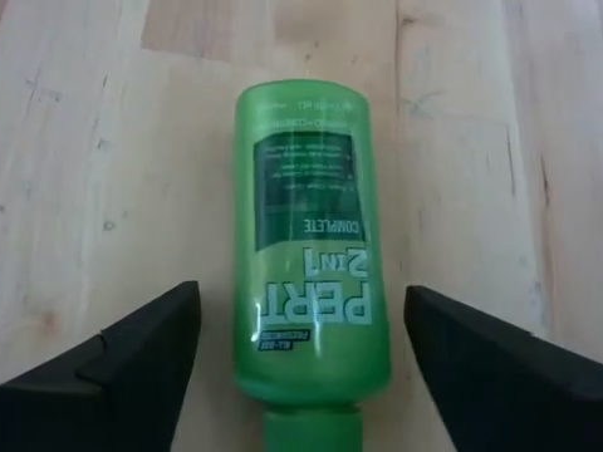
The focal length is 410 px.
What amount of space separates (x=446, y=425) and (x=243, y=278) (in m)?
0.054

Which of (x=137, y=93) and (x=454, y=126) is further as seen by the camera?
(x=454, y=126)

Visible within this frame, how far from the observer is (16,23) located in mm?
116

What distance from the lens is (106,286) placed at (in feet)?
0.329

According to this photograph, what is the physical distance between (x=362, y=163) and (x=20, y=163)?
0.300ft

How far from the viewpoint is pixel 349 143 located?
4.07 inches

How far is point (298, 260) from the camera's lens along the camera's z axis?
0.089m

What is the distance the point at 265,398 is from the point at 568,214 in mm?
119

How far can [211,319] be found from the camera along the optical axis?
104 mm

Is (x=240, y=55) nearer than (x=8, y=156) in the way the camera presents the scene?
No

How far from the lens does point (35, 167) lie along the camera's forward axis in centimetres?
10.5

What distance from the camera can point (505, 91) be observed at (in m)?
0.153

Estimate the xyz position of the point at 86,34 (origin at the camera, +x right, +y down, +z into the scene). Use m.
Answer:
(-0.067, -0.059, 0.120)

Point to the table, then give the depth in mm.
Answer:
(24,188), 102 mm

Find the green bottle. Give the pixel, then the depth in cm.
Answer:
(312, 252), 9.0 cm

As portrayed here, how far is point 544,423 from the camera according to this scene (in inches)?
2.50

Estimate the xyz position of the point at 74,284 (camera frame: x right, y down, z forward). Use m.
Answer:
(-0.058, 0.015, 0.099)

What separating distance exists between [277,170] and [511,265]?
3.28 inches

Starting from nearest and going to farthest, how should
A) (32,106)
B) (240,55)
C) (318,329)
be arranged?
(318,329)
(32,106)
(240,55)
